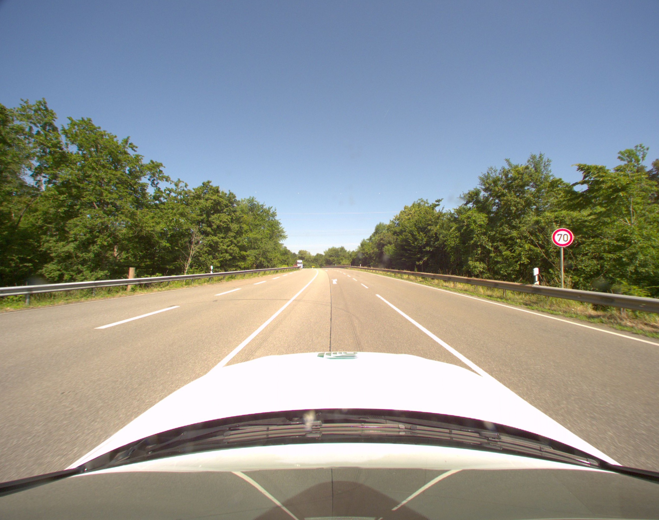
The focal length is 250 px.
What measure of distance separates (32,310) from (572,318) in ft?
53.1

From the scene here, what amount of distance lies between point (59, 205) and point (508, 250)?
35026mm

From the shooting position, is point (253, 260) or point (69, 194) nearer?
point (69, 194)

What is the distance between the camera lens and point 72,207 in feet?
78.6

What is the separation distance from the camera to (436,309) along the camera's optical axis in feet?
25.1

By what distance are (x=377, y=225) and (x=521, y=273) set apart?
4654 cm

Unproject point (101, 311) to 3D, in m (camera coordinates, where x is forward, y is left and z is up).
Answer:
(8.03, 7.56, -1.70)

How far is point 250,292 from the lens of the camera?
1277 centimetres

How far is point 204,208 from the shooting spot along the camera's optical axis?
111 feet

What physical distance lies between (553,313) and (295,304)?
7.74m

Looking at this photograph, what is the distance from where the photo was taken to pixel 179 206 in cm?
2692

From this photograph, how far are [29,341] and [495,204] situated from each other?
83.2 feet

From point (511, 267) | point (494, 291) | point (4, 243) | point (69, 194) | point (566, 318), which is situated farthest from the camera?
point (69, 194)

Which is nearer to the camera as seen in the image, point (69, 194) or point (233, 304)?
point (233, 304)

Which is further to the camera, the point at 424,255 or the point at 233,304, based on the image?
the point at 424,255

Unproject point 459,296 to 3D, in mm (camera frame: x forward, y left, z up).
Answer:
(10190, -5161, -1561)

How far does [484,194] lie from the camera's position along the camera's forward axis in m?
19.5

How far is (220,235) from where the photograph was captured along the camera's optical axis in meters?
35.7

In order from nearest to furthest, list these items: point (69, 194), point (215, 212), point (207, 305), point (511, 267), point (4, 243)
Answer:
1. point (207, 305)
2. point (511, 267)
3. point (4, 243)
4. point (69, 194)
5. point (215, 212)

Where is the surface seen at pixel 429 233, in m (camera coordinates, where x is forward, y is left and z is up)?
(28.08, -10.87, 2.82)

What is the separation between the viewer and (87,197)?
20.3 m

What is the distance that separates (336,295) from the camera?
11.1 m

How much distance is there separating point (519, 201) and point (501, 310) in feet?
42.3
